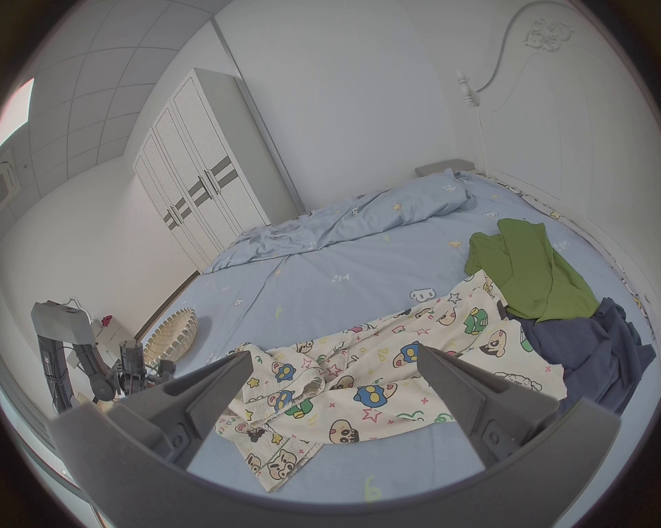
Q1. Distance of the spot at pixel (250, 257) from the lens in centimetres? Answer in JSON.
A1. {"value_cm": 91.1}

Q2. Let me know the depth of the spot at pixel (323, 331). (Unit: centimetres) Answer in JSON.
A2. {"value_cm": 37.4}

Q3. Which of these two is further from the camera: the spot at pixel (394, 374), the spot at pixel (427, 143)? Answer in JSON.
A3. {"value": "spot at pixel (427, 143)"}

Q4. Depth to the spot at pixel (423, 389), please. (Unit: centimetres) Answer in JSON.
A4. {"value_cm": 18.2}

